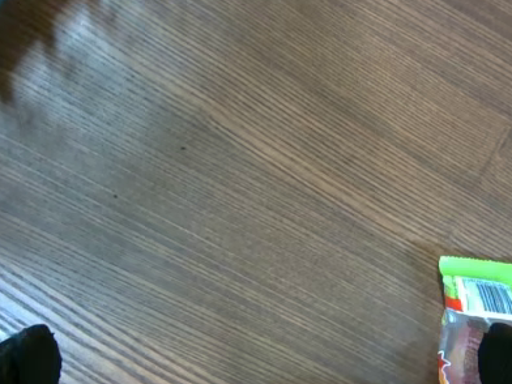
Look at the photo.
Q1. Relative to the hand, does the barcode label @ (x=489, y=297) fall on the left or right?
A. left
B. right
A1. B

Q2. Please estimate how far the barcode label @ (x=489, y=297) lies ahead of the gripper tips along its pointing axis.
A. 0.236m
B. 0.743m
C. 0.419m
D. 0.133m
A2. D

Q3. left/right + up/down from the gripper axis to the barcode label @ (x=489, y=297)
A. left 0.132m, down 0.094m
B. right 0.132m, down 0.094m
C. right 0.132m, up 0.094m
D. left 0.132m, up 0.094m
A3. B

